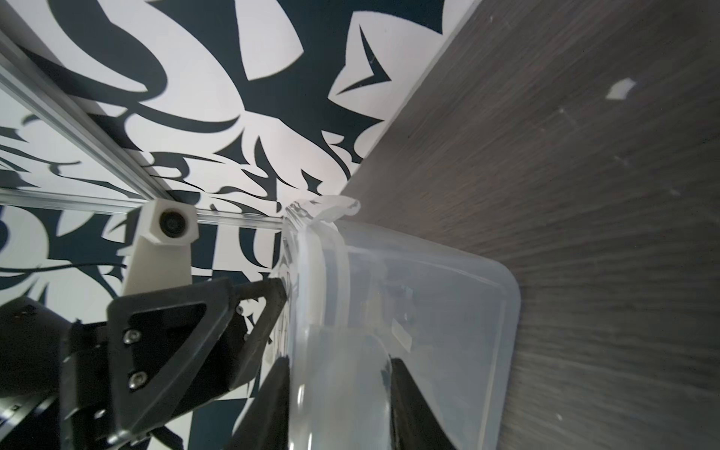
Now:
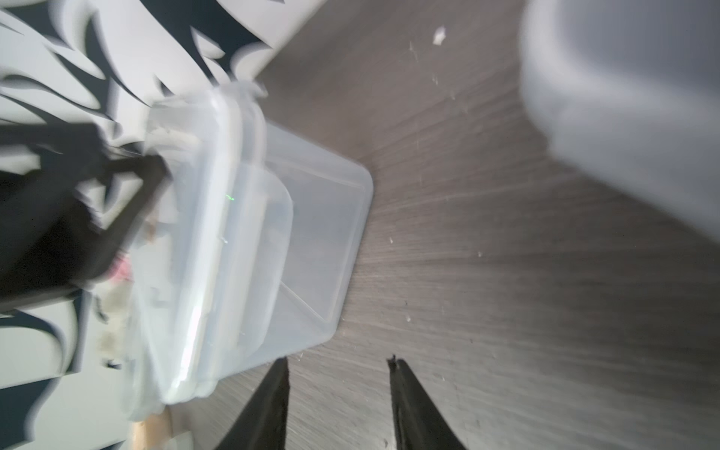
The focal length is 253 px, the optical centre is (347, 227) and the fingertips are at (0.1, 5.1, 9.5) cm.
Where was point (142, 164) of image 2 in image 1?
[266, 288]
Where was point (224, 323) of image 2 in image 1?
out of view
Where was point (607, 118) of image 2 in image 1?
out of view
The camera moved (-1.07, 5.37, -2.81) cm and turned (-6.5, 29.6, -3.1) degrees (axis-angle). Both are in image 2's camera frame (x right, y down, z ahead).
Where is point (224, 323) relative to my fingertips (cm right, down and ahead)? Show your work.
Match in image 1: out of view, so can't triangulate
Depth by eye ≈ 12.6 cm
Right of the camera ≈ -6.2 cm
Down from the camera ≈ 4.5 cm
From the fingertips = (right, down, depth) - fingertips = (-6.2, 4.5, 12.6) - (0.1, 5.1, 9.5) = (-6.3, -0.6, 3.1) cm
Between the fingers? no
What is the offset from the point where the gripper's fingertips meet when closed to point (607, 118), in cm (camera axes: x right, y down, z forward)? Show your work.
Match in image 1: out of view, so can't triangulate
Depth by eye ≈ 10.3 cm
Right of the camera ≈ 10.6 cm
Down from the camera ≈ -4.1 cm
From the fingertips = (right, down, depth) - fingertips = (10.6, -4.1, 10.3) - (0.1, 5.1, 9.5) = (10.5, -9.2, 0.8) cm
Between the fingers? no
